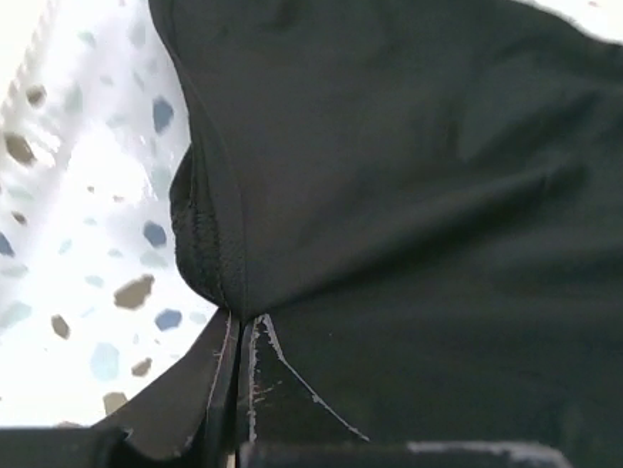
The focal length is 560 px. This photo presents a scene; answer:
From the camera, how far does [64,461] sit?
0.103ft

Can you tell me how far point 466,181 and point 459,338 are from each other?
3.38 inches

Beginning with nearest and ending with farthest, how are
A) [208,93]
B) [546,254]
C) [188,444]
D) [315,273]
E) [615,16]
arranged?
1. [188,444]
2. [315,273]
3. [208,93]
4. [546,254]
5. [615,16]

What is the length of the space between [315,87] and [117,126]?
0.395ft

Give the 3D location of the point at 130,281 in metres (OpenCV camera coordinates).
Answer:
(-0.107, 0.028, 0.321)

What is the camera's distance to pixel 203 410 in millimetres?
81

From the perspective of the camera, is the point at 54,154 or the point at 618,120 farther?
the point at 618,120

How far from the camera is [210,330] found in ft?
0.408

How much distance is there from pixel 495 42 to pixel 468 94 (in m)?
0.047

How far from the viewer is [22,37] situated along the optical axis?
31.1cm

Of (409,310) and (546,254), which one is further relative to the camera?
(546,254)

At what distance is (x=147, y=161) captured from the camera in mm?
329

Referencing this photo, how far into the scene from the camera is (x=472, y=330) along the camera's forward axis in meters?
0.300

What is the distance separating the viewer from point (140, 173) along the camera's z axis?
1.073ft

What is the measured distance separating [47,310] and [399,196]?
0.208 metres

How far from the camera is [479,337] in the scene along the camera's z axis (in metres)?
0.301

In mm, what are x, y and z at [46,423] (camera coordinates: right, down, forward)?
(-150, 107, 303)

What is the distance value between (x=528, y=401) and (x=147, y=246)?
0.229 meters

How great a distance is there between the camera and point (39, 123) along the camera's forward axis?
31.4 cm

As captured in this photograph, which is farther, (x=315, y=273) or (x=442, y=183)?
(x=442, y=183)

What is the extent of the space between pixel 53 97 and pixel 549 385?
1.069ft

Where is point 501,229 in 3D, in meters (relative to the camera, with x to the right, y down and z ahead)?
(0.105, -0.003, 0.317)

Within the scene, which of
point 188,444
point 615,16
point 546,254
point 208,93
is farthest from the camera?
point 615,16
